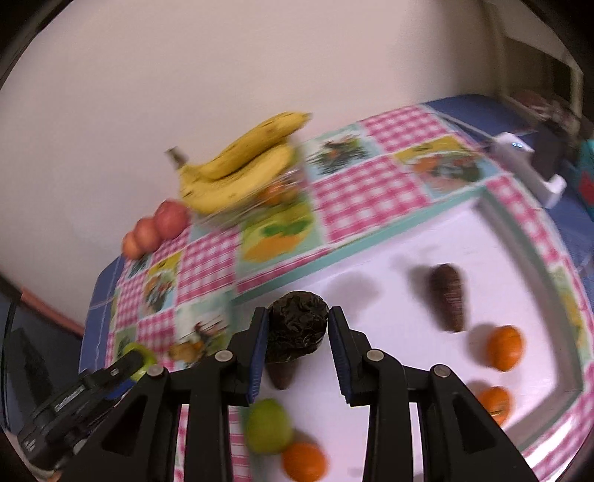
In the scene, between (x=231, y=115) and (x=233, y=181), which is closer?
(x=233, y=181)

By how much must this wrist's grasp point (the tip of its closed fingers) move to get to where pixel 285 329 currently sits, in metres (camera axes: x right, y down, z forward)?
(-0.007, 0.004, -0.010)

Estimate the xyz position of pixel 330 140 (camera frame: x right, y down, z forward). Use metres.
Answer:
(0.061, -0.202, 0.362)

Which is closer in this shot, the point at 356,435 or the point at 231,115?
the point at 356,435

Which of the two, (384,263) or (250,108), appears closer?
(384,263)

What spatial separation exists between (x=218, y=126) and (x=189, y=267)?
25.7 cm

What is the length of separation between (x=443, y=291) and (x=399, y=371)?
0.366ft

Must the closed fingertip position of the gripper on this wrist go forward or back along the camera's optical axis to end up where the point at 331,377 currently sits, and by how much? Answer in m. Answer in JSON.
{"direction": "forward", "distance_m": 0.046}

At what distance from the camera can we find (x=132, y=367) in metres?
0.14

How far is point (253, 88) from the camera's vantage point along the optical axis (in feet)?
1.00

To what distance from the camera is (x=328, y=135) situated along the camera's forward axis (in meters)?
0.37

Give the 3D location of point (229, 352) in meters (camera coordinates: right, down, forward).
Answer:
(-0.025, 0.037, 0.078)

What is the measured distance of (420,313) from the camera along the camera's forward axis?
0.555 feet

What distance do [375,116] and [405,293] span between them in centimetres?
33.9

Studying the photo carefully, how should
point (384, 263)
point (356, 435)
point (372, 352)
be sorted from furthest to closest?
1. point (384, 263)
2. point (356, 435)
3. point (372, 352)

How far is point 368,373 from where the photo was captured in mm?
72

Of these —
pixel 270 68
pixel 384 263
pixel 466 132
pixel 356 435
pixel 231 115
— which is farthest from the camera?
pixel 231 115

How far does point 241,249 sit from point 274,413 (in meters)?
0.21

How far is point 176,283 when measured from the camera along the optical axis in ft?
1.11

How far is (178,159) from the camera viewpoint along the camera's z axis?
0.29 m

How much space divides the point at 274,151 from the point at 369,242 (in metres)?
0.18

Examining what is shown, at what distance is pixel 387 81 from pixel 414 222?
0.31 metres

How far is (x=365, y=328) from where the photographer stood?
18.5cm

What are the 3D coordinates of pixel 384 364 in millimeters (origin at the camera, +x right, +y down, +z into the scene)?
(32, 39, 71)

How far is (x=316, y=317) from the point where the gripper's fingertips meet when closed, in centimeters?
1.4

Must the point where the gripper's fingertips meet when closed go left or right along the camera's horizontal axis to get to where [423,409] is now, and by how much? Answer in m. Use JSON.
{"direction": "right", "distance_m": 0.045}

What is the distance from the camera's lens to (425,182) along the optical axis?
0.23 meters
